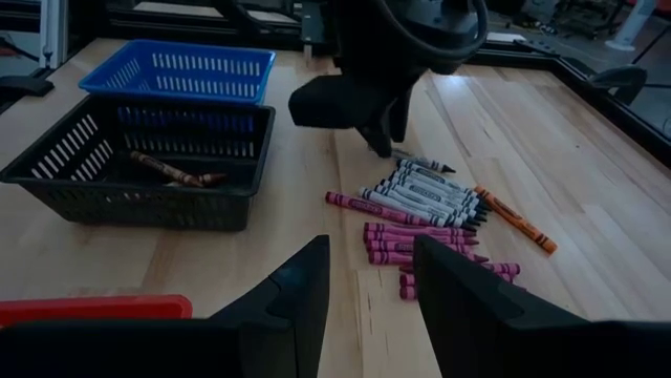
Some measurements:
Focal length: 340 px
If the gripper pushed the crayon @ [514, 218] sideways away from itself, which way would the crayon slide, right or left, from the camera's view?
right
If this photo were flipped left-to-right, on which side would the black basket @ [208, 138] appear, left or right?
right
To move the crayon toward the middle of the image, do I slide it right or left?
left
